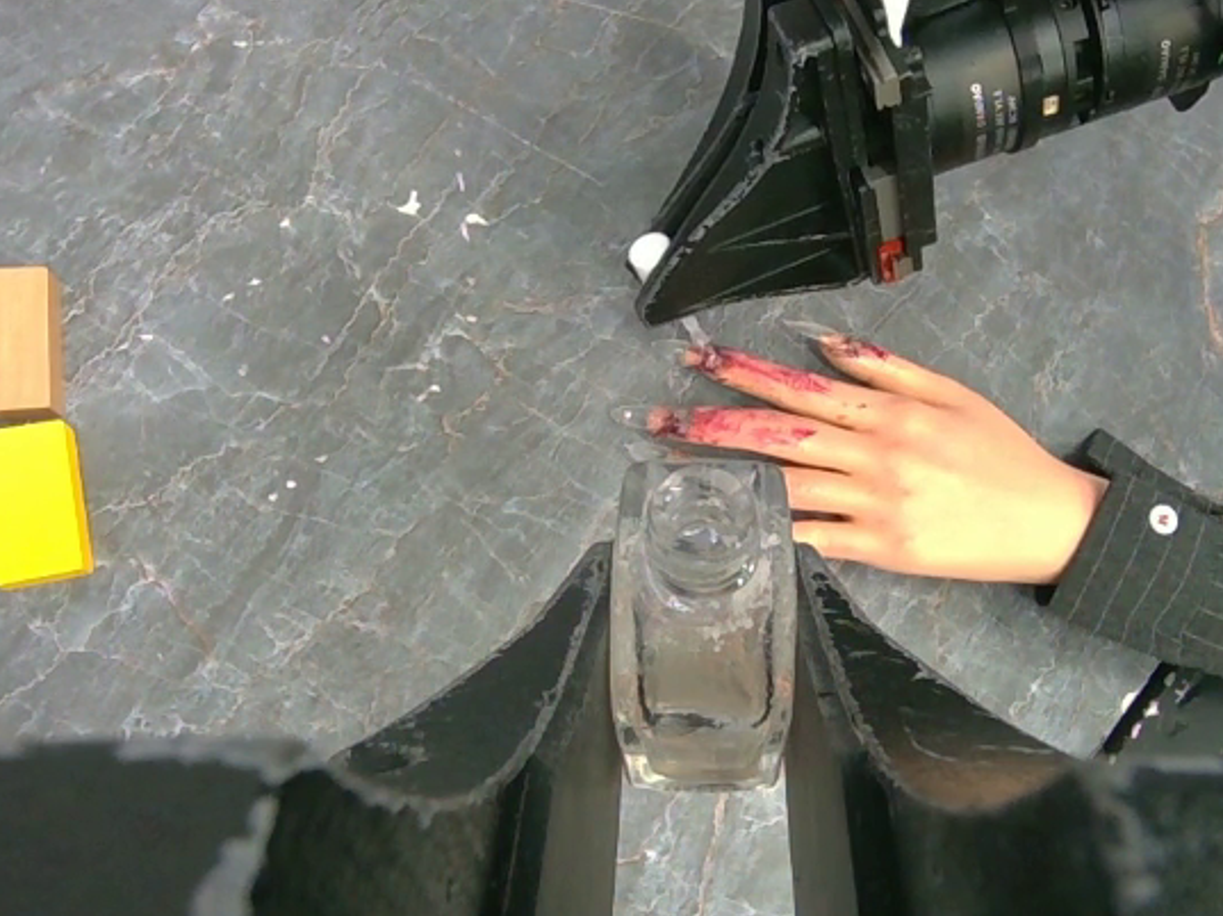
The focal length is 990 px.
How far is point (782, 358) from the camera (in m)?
0.411
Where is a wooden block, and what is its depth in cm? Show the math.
Position in the image: (10, 295)
Edge pixels: (12, 267), (12, 418)
Size in pixels = 418 - 267 = 151 px
True size ≈ 5.1 cm
Distance from the camera = focal length · true size / size in pixels = 990 · 5.1 / 151 = 33.4 cm
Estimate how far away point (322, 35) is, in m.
0.392
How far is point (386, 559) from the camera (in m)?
0.345
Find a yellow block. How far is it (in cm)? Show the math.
Position in the image: (23, 454)
Edge pixels: (22, 426), (42, 582)
Size in pixels = √((42 - 22)² + (582 - 426)²) = 157 px
True size ≈ 5.1 cm
Distance from the camera = focal length · true size / size in pixels = 990 · 5.1 / 157 = 32.2 cm
